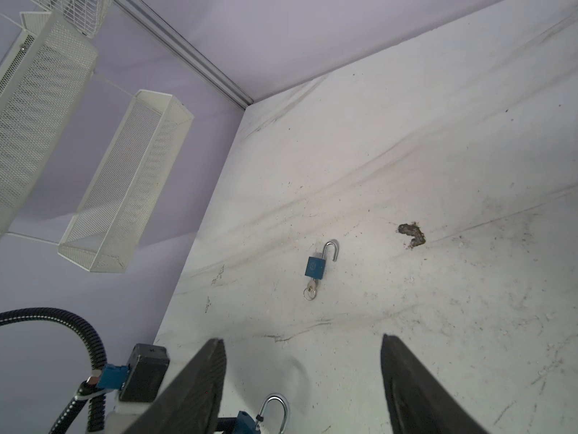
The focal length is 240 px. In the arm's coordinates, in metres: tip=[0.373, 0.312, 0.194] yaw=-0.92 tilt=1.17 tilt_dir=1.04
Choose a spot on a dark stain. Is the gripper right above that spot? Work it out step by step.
Dark stain: at (409, 229)
Spot straight below the gripper: (437, 359)
Gap right in the image ≈ 0.005 m (measured in the arm's xy plane; from this camera angle, the point appears left of the landing spot)
Gap up in the image ≈ 0.113 m
Image right, in the arm's axes = (cos(yaw), sin(yaw)) = (cos(-0.92), sin(-0.92)) = (0.606, -0.796)
Image up, in the arm's axes = (-sin(yaw), cos(yaw)) = (0.796, 0.606)
Move = gap right · image right + gap up · image up = 0.005 · (0.606, -0.796) + 0.113 · (0.796, 0.606) = (0.093, 0.064) m
Goal = tip + move = (0.373, 0.312) + (0.093, 0.064) = (0.466, 0.376) m
Distance to move = √(0.093² + 0.064²) = 0.113 m
Lined up (within 0.02 m)? 0.113 ≥ 0.02, so no
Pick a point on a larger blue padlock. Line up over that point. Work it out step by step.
Larger blue padlock: at (317, 263)
Spot straight below the gripper: (437, 359)
Gap right in the image ≈ -0.112 m
Gap up in the image ≈ 0.105 m
Image right, in the arm's axes = (cos(yaw), sin(yaw)) = (cos(-0.92), sin(-0.92)) = (0.606, -0.796)
Image up, in the arm's axes = (-sin(yaw), cos(yaw)) = (0.796, 0.606)
Move = gap right · image right + gap up · image up = -0.112 · (0.606, -0.796) + 0.105 · (0.796, 0.606) = (0.016, 0.153) m
Goal = tip + move = (0.373, 0.312) + (0.016, 0.153) = (0.389, 0.465) m
Distance to move = √(0.016² + 0.153²) = 0.154 m
Lined up to begin with (within 0.02 m)? 0.154 ≥ 0.02, so no
